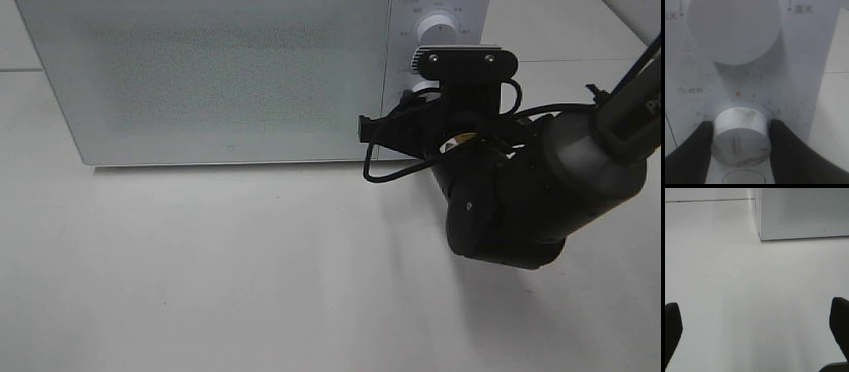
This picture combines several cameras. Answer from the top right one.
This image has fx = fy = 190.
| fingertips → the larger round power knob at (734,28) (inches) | 2.7 |
